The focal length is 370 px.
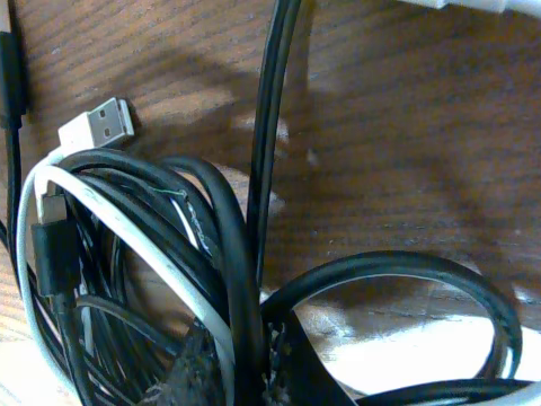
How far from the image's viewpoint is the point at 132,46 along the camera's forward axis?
0.323ft

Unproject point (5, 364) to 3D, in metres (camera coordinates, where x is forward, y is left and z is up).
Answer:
(0.237, 0.186, -0.114)

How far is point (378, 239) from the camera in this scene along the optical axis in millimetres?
87

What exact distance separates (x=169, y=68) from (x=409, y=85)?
0.195 feet

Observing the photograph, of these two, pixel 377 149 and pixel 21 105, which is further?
pixel 21 105

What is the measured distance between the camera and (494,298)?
0.253 ft

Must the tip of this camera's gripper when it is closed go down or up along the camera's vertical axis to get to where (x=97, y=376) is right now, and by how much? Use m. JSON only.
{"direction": "down", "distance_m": 0.028}

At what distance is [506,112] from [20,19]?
0.142 metres

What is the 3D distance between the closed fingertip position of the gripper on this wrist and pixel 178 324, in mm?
40

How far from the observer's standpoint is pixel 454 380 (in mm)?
80

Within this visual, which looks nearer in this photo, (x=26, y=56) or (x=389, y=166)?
(x=389, y=166)

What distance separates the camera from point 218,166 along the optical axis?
99 millimetres

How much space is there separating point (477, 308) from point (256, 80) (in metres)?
0.070

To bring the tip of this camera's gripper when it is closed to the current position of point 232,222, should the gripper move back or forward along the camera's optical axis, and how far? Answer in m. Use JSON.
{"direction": "back", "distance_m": 0.023}

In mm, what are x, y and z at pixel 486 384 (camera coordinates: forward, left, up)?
(78, -43, -36)

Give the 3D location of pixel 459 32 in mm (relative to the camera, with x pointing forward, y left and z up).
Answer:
(67, -33, 30)

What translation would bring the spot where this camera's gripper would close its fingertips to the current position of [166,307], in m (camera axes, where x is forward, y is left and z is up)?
(0.032, 0.027, -0.002)

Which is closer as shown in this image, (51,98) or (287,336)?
(287,336)

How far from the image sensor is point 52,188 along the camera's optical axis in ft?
0.325

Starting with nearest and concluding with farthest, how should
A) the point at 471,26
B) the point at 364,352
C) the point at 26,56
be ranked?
the point at 471,26
the point at 364,352
the point at 26,56

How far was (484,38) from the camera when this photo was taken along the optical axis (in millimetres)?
66

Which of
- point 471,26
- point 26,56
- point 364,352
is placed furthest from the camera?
point 26,56

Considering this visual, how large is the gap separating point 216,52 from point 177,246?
0.048m

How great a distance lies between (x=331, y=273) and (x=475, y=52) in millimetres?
49

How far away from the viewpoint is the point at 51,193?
0.100 m

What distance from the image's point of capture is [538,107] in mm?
66

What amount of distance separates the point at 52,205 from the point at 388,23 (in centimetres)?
9.7
